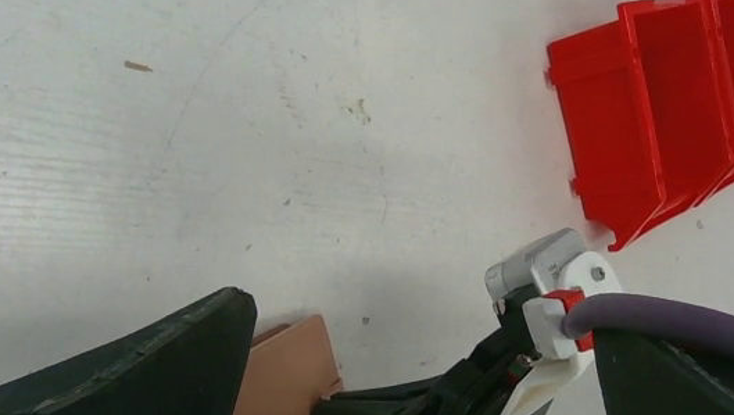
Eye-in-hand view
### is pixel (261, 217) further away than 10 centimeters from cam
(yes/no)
Yes.

